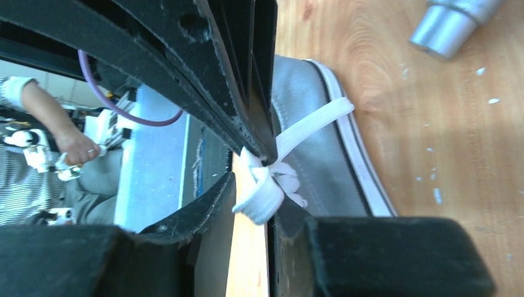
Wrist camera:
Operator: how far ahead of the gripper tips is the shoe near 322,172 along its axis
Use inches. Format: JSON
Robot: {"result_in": 0.5}
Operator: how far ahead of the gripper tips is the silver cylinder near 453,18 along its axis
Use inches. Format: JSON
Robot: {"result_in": 2.2}
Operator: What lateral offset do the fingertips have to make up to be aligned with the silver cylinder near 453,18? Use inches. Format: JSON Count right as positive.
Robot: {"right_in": 4.1}
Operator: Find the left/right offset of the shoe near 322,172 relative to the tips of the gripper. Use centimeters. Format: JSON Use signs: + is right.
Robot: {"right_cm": 4.6}
